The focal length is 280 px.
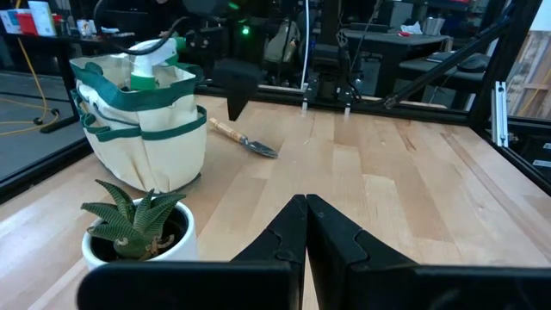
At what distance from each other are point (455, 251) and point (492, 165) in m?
0.295

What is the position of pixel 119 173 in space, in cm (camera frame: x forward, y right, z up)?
(32.6, -18.7, -1.9)

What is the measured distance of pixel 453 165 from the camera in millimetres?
501

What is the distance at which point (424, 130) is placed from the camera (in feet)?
2.141

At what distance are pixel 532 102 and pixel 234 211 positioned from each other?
160.70 inches

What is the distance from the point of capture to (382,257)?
0.060 meters

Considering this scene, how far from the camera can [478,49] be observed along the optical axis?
62.7 centimetres

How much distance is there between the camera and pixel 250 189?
395 millimetres

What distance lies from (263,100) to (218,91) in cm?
13.2

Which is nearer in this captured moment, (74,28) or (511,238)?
(511,238)

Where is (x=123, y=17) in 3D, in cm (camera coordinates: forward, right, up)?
(231.0, -129.3, 117.3)

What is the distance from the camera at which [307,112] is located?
709 millimetres

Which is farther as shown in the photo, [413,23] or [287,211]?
[413,23]

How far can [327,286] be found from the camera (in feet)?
0.244

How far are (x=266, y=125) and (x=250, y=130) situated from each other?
0.046 meters

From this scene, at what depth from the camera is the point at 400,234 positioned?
333 millimetres

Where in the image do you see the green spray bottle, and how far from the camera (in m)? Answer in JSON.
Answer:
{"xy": [147, 73], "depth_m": 0.298}

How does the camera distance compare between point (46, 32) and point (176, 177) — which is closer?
point (176, 177)
